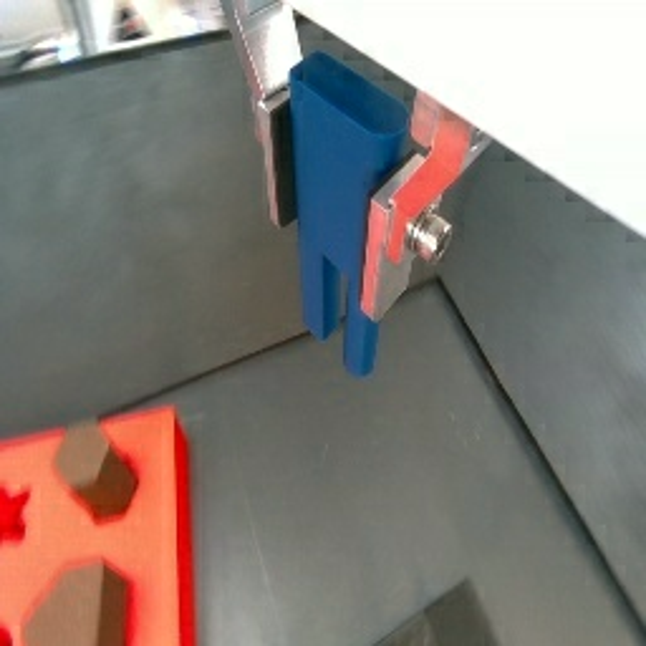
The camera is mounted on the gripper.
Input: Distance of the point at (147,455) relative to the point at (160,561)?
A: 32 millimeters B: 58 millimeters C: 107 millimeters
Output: B: 58 millimeters
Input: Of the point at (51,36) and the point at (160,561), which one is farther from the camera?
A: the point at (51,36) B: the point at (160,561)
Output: A: the point at (51,36)
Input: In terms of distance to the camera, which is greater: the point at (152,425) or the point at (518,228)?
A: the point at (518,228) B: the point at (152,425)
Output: A: the point at (518,228)
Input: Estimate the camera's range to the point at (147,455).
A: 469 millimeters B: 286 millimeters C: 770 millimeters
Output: B: 286 millimeters
